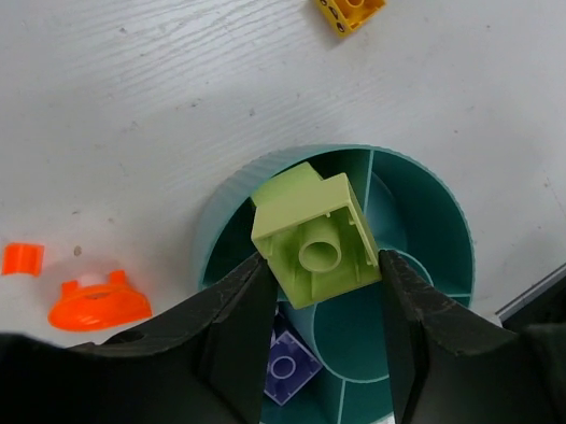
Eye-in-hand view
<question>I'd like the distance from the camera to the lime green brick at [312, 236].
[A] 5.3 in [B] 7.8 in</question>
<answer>A</answer>
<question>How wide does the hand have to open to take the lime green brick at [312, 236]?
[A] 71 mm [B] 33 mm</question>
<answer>B</answer>
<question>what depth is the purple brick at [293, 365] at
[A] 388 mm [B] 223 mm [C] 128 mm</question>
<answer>B</answer>
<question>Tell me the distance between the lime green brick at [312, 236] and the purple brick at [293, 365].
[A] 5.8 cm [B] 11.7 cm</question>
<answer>B</answer>
